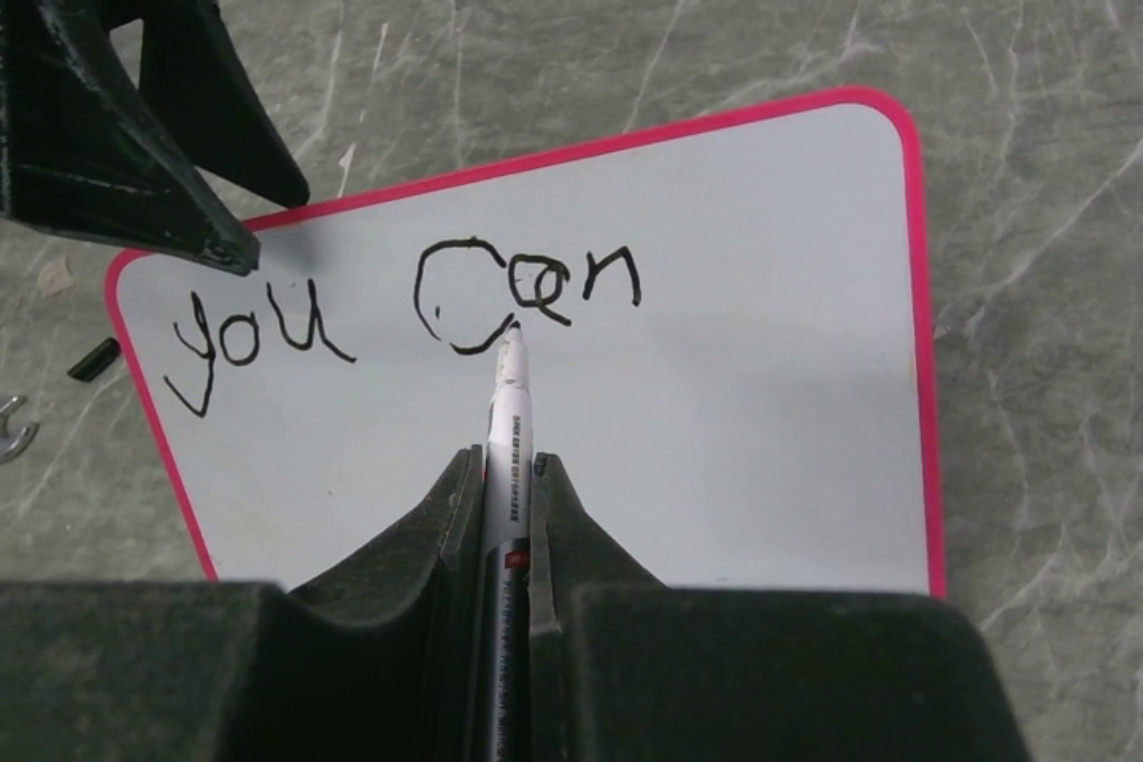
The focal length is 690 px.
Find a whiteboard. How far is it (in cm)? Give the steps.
Location: (734, 384)
Endpoints: (140, 392), (931, 338)
Size in pixels = sqrt((931 - 140)**2 + (392 - 338)**2) = 793 px
True size ~ 34.8 cm
Depth = focal length * true size / size in pixels = 690 * 34.8 / 793 = 30.3 cm
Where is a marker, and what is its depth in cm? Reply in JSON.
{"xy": [499, 702], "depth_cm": 9.1}
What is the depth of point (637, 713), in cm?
3.1
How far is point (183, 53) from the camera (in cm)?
27.7
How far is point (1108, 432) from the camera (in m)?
0.350
